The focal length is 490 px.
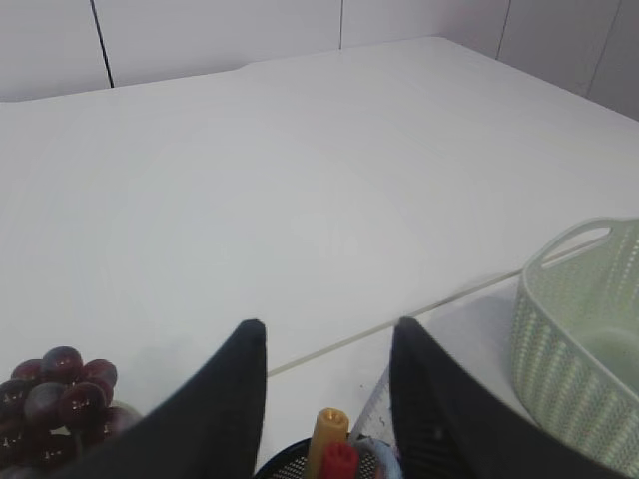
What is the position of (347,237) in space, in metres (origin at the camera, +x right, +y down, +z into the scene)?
(0.026, 0.013, 0.457)

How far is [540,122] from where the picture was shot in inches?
26.24

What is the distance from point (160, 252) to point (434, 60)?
62.5 cm

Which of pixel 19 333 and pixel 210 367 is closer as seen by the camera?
pixel 210 367

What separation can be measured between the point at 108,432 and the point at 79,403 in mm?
17

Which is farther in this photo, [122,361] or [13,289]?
[13,289]

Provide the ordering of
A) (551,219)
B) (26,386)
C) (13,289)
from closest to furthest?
(26,386)
(13,289)
(551,219)

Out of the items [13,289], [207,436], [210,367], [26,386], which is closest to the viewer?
[207,436]

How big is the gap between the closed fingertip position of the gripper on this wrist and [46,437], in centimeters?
15.8

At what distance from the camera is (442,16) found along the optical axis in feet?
3.09

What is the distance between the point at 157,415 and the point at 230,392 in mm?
12

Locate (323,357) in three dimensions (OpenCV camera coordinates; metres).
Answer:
(0.003, 0.095, 0.347)

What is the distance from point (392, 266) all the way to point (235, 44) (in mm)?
531

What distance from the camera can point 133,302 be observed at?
38.4 centimetres

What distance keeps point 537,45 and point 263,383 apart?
3.866 ft

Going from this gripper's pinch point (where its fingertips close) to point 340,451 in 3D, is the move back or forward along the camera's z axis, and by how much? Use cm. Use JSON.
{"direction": "forward", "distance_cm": 4.9}

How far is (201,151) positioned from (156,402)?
0.33 metres

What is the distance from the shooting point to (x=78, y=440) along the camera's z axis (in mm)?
207

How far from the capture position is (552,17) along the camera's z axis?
41.91 inches

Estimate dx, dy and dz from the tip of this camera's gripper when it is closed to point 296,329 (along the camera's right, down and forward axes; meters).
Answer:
(-0.020, 0.048, 0.246)

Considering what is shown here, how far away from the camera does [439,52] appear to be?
892 millimetres

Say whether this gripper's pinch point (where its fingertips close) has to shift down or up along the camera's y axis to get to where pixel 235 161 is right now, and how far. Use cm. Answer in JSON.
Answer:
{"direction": "up", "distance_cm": 10.3}

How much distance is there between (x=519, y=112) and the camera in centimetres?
69.2

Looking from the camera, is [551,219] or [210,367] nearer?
[210,367]

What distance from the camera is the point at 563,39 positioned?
1.11 metres

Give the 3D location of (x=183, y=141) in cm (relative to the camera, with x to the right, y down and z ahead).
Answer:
(-16.6, -10.0, 59.9)

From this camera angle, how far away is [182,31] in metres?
0.75
